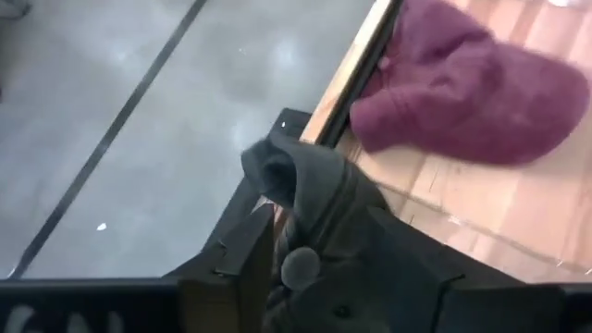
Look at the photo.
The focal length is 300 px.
What distance separates the surface at column 228, row 135 from the camera?
Answer:
143.2 cm
What distance separates the surface at column 71, row 163 from the camera?
Answer:
161.6 cm
What distance separates the surface at column 536, row 245 from the camera?
Answer:
27.9 cm
What distance separates the surface at column 376, row 164 from the camera?
Answer:
34.0 cm
What distance separates the surface at column 259, row 242 from the camera?
Answer:
7.7 cm
What distance separates the surface at column 450, row 46 from the camera?
Answer:
31.1 cm
Depth to the surface at column 58, row 102, please.
Answer:
177.3 cm
How far are the surface at column 450, row 46 and the surface at column 71, row 163 from each other?
Answer:
191.2 cm
